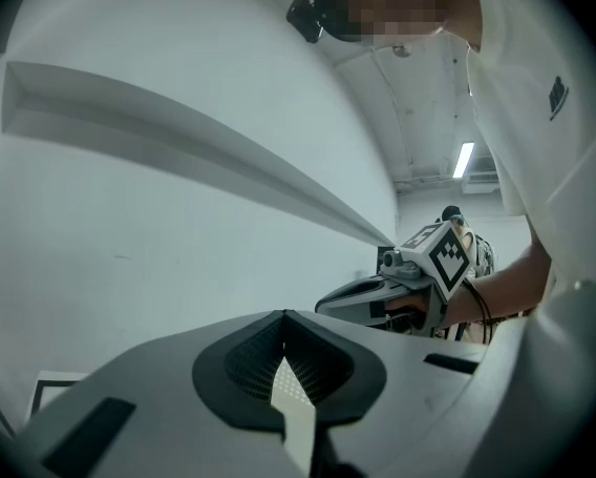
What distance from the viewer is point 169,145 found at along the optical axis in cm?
35.9

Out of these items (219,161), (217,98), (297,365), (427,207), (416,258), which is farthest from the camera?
(427,207)

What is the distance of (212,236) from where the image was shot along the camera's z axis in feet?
1.66

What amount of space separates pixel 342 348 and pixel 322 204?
101.6cm

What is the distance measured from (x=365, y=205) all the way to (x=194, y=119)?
1.33 m

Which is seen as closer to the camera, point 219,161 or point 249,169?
point 219,161

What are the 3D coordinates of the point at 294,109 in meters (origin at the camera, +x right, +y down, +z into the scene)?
(-0.007, -0.592, 0.600)

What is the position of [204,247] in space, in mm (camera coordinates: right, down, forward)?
(-316, 31, 483)

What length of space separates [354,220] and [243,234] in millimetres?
1060

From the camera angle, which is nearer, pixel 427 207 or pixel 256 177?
pixel 256 177

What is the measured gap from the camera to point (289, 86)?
1.883 ft

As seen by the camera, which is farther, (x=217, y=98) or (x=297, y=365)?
(x=217, y=98)

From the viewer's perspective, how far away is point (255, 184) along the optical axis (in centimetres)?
62.6

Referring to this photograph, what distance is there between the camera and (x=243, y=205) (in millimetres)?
592

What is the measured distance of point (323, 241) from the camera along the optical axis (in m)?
1.06

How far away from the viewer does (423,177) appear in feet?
8.84

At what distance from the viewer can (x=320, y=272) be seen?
1.04 metres

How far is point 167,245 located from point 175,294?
0.532 feet

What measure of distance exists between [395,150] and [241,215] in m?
2.78

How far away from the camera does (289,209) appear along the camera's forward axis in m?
0.79

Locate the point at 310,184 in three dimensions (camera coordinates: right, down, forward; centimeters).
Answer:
(6.1, -26.7, 75.0)

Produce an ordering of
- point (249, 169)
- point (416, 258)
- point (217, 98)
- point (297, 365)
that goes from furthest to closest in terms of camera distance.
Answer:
point (249, 169), point (217, 98), point (416, 258), point (297, 365)

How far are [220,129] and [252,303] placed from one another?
2.172ft
